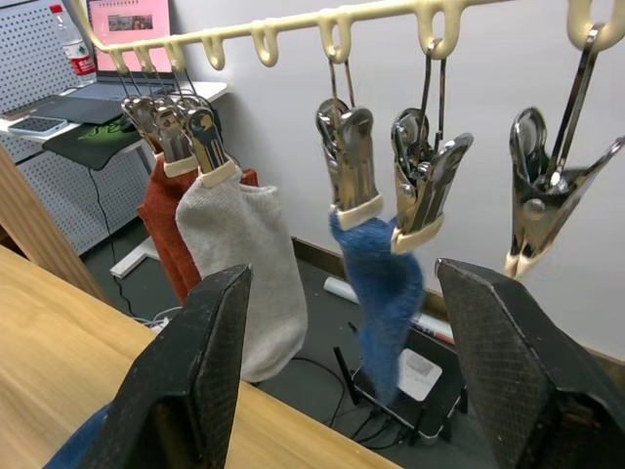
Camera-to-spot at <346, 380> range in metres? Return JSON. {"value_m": 0.942}
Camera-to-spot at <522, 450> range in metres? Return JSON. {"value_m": 0.066}
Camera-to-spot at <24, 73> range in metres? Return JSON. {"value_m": 1.125}
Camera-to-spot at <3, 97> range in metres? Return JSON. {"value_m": 1.107}
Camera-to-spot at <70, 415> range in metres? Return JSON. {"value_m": 0.305}
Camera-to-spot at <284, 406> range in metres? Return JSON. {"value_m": 0.281}
